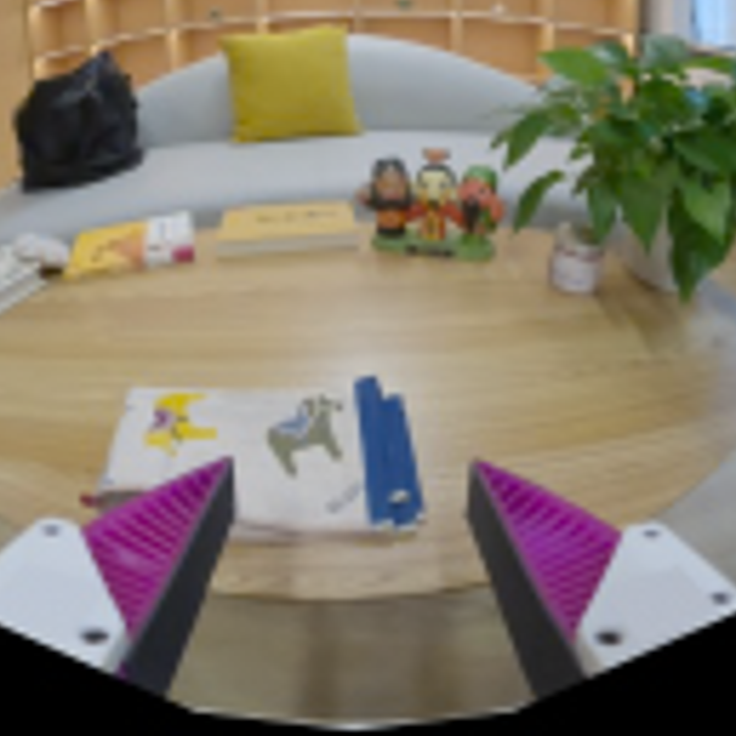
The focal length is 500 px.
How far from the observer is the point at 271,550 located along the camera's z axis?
0.340 metres

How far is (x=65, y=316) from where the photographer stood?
1.843 ft

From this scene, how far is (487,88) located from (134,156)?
1189 mm

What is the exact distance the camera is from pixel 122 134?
1157 millimetres

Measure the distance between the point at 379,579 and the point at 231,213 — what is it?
2.009ft

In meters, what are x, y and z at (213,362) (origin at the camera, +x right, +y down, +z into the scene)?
(-0.159, -0.003, 0.502)

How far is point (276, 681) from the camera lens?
66.7 centimetres

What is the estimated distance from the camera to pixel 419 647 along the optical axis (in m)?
0.716

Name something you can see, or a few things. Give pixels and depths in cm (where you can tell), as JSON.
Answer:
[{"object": "towel", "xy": [242, 447]}, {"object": "light sofa", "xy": [259, 156], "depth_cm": 125.9}, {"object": "dark bag", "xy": [82, 122], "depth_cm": 103.6}, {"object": "yellow cushion", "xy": [288, 82], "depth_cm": 133.7}, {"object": "green leafy plant", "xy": [658, 156], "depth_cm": 43.8}]

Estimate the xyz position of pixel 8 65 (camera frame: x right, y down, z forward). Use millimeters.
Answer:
(-2221, -1716, 2002)

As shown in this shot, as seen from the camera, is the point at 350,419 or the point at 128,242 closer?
the point at 350,419

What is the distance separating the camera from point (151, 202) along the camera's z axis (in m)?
1.015

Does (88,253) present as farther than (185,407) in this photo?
Yes

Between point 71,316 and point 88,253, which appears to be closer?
point 71,316

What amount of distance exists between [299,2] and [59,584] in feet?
10.426

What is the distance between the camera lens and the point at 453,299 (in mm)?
598

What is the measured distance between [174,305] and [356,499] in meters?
0.361

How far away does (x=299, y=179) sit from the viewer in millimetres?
1091
